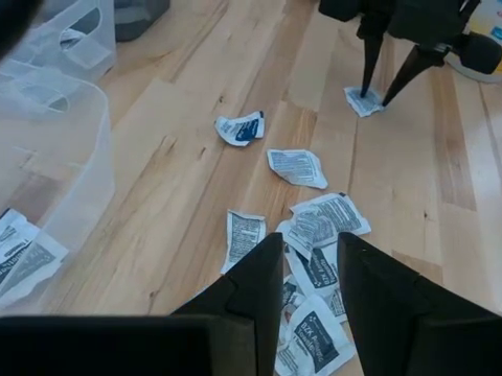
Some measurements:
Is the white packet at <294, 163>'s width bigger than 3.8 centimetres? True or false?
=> true
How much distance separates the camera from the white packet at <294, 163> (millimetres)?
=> 311
